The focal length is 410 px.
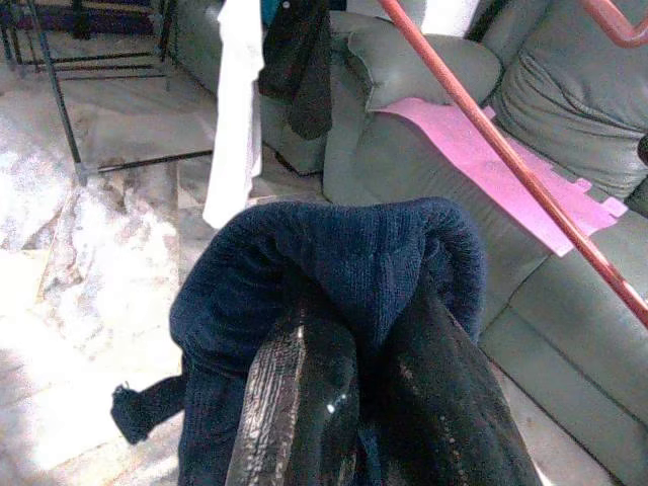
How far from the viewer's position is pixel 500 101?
1.229 metres

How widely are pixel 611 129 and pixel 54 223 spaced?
55.51 inches

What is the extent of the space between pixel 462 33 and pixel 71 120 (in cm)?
128.0

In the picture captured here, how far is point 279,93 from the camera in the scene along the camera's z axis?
0.926 meters

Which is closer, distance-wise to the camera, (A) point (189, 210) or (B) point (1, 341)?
(B) point (1, 341)

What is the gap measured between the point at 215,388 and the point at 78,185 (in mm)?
1244

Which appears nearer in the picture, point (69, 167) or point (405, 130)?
point (405, 130)

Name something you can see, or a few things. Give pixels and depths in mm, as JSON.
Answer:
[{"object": "cloth", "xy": [334, 263], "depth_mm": 68}]

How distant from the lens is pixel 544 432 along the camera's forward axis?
884 mm

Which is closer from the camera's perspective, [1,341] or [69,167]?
[1,341]

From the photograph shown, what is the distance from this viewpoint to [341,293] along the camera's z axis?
67 mm

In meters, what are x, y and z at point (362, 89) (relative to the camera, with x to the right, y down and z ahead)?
(0.087, -0.376, 1.009)

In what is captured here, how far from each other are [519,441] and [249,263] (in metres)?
0.060

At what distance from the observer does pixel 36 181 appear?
1.115m

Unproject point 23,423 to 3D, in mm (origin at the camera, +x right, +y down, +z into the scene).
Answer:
(-507, 303, 685)

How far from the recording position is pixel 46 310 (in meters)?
0.841

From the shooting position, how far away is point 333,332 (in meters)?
0.064

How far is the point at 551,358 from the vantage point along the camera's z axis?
0.819 m
